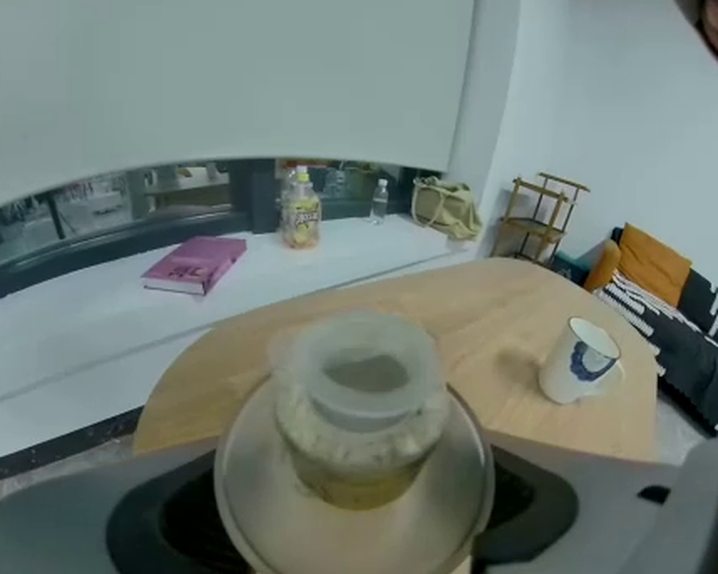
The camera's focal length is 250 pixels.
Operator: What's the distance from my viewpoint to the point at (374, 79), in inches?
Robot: Looks like 28 in.
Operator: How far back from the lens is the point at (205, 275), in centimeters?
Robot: 47 cm, roughly.
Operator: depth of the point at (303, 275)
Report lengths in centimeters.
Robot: 64 cm, roughly.
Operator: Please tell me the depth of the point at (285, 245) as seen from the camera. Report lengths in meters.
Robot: The depth is 0.71 m.
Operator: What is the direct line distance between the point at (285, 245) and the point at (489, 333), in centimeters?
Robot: Approximately 57 cm.
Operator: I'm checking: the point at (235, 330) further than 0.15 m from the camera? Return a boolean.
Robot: true
